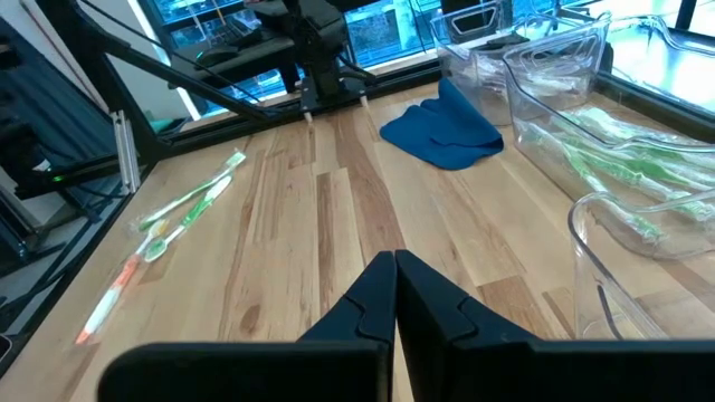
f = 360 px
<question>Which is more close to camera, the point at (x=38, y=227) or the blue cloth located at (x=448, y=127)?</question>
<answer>I'd say the blue cloth located at (x=448, y=127).</answer>
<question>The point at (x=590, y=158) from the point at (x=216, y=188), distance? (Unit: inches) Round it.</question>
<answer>approx 19 in</answer>
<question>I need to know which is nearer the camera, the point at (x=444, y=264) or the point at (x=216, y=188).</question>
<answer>The nearer one is the point at (x=444, y=264).</answer>
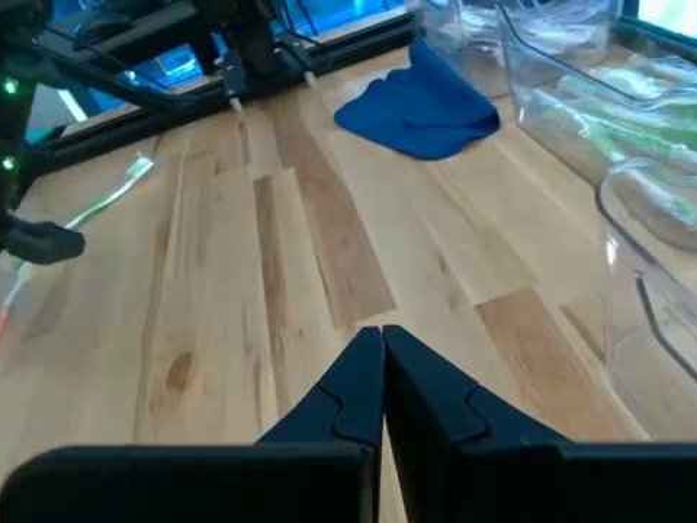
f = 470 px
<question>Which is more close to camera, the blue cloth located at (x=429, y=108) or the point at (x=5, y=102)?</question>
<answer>I'd say the point at (x=5, y=102).</answer>
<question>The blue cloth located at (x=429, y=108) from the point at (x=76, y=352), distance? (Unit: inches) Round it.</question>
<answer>approx 15 in</answer>
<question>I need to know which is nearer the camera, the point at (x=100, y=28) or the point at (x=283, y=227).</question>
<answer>The nearer one is the point at (x=283, y=227).</answer>
